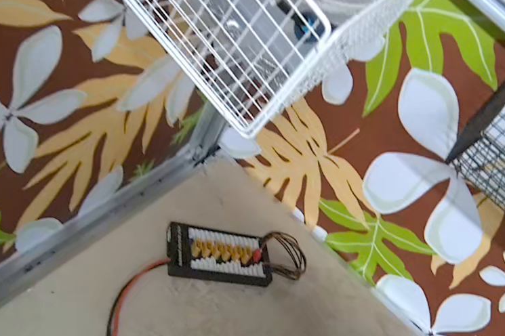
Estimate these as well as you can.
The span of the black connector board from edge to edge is 2.6 inches.
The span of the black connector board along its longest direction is 5.3 inches.
